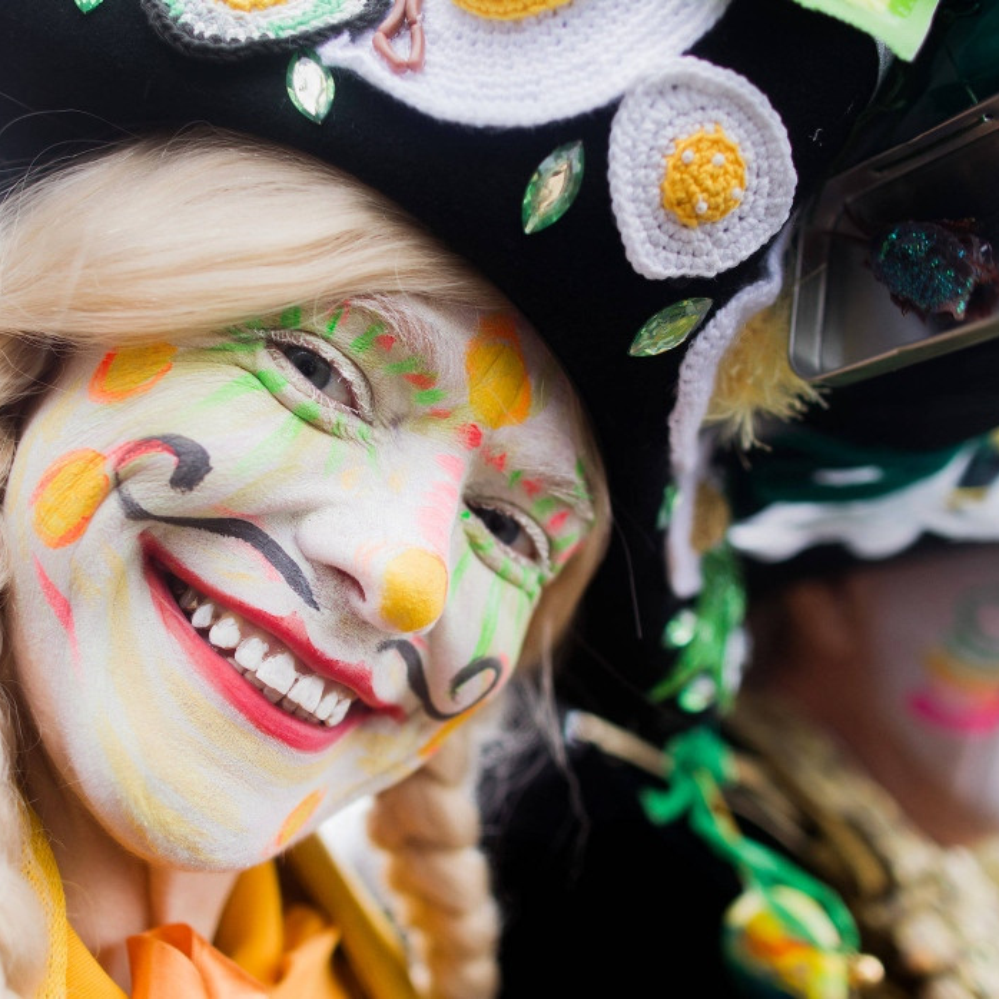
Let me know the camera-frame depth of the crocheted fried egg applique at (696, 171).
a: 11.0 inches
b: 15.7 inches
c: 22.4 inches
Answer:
b
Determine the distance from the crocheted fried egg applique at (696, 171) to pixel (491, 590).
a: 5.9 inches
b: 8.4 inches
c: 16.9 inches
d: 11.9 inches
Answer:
a
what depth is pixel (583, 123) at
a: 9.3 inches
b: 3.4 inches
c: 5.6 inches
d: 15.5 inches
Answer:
d
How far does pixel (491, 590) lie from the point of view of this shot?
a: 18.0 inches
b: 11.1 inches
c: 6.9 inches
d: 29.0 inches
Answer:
a
